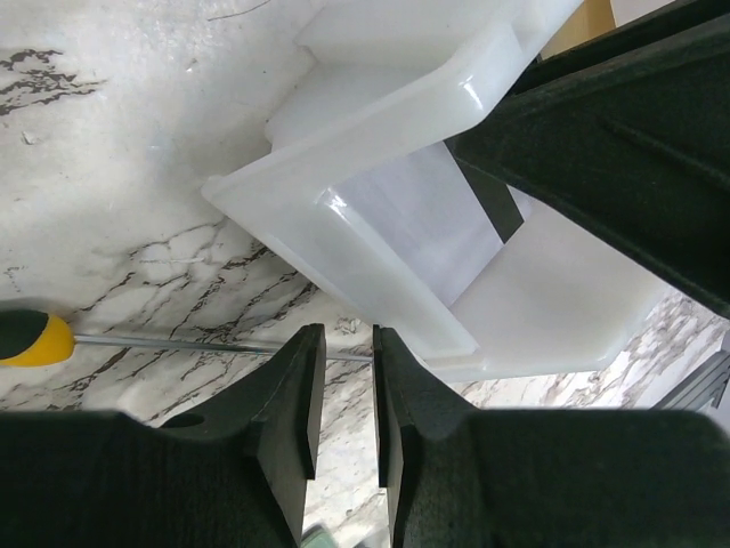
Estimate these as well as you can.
> For the point at <264, 101> and the point at <402, 331>, which is farther from the camera?
A. the point at <402, 331>
B. the point at <264, 101>
A
> Give the 3D distance separating the point at <280, 473> and the point at <293, 458>. Report lengths in cm.
2 centimeters
> Which is closer to where the photo was taken from, the point at <543, 87> or the point at <280, 473>?
A. the point at <280, 473>
B. the point at <543, 87>
A
